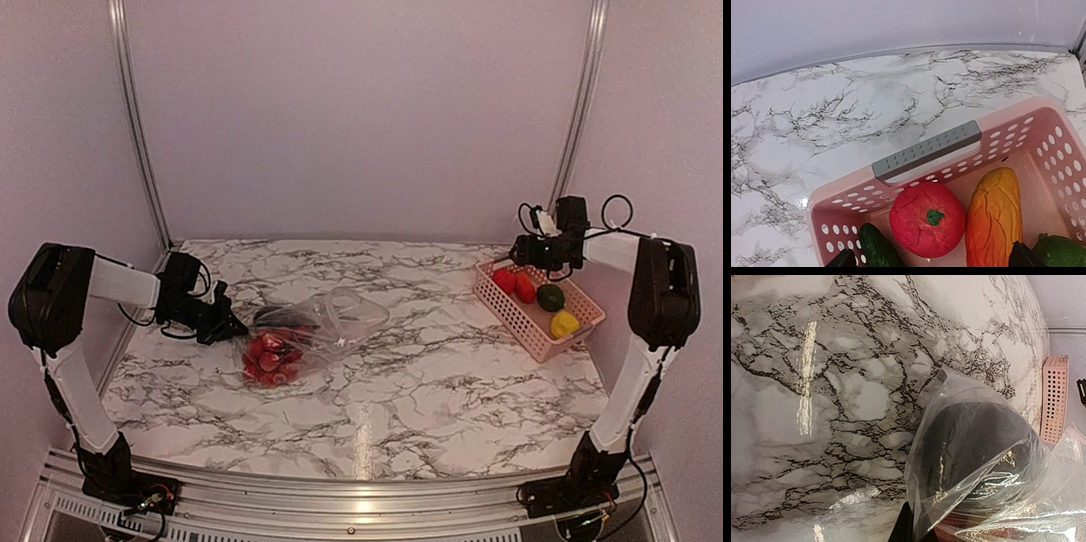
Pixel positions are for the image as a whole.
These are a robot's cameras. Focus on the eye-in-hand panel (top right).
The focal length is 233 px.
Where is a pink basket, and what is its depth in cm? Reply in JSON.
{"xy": [940, 145], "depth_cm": 15.8}
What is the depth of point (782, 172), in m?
0.272
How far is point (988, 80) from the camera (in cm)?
26.6
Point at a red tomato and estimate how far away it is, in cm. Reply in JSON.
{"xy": [927, 220], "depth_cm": 16.1}
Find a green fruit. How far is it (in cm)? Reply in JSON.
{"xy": [1068, 264], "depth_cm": 13.9}
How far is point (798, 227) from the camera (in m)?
0.241
